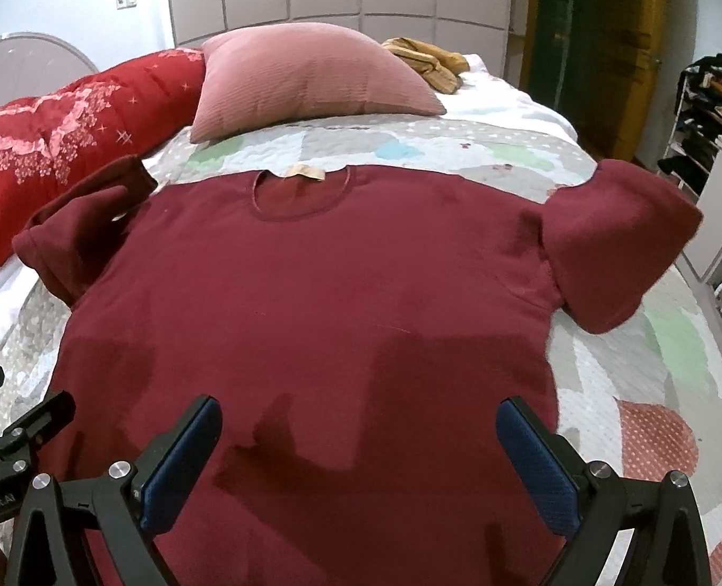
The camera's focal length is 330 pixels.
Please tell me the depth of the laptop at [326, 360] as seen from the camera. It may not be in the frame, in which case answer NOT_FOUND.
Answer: NOT_FOUND
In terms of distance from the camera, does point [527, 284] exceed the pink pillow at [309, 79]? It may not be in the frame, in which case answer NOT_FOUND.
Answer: No
